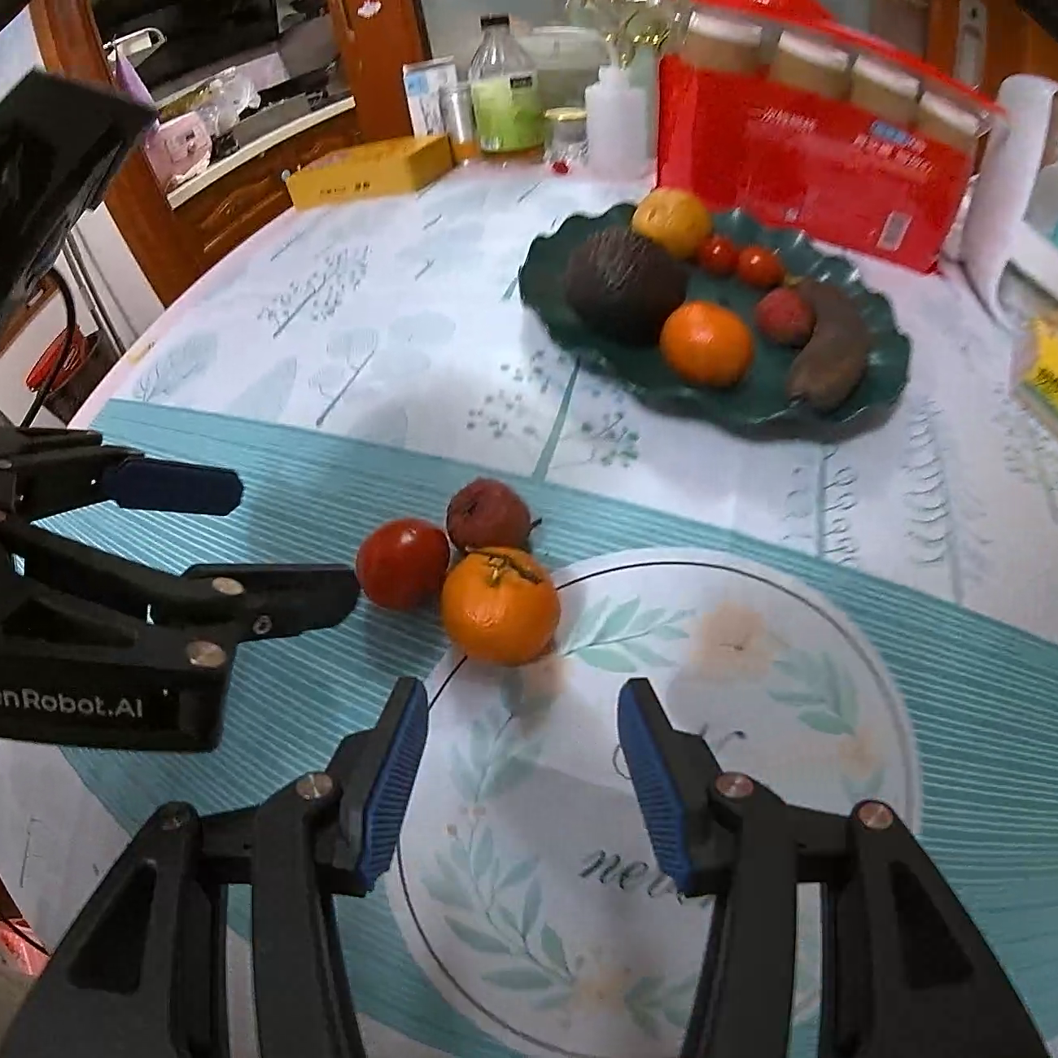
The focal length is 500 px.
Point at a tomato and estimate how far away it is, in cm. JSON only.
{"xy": [402, 563], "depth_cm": 17.0}
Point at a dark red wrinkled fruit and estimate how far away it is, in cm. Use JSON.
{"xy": [488, 514], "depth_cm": 17.5}
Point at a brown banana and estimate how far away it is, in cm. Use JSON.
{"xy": [830, 354], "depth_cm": 18.7}
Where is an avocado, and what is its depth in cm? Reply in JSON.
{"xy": [626, 280], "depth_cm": 20.5}
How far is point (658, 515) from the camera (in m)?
0.198
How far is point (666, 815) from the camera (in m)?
0.080
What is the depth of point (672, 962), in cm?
11.9
